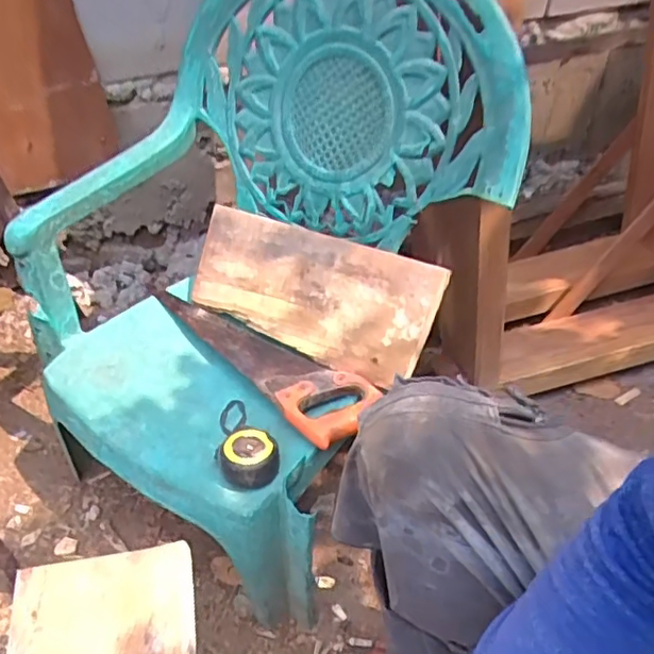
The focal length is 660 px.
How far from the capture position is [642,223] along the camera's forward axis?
1106 mm

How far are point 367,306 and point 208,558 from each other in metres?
0.43

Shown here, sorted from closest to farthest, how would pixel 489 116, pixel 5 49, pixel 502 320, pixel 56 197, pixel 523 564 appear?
pixel 523 564
pixel 489 116
pixel 56 197
pixel 5 49
pixel 502 320

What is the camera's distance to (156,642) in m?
0.60

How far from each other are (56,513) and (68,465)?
0.07 metres

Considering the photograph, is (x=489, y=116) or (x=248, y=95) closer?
(x=489, y=116)

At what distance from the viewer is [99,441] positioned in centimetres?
81.8

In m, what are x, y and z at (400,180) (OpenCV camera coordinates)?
(0.094, -0.186, 0.852)

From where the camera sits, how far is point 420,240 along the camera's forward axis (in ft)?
3.51

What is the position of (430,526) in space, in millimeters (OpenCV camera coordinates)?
(81, 157, 505)

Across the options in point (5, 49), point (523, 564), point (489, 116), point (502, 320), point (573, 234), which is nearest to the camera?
point (523, 564)

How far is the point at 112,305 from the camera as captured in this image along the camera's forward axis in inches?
52.80

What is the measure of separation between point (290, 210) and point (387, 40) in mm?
251

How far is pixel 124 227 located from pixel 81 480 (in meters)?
0.52

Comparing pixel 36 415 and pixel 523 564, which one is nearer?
pixel 523 564

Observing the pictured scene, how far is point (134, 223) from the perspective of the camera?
1.31 m

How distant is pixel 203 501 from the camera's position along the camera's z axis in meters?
0.75

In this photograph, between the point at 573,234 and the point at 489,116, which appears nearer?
the point at 489,116

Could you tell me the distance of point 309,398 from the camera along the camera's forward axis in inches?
32.73

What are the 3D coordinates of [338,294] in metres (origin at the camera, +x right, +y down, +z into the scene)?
(0.016, -0.043, 0.887)

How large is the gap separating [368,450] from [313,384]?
12.44 inches

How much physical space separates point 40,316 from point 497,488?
662mm

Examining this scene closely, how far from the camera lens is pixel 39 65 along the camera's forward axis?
42.52 inches
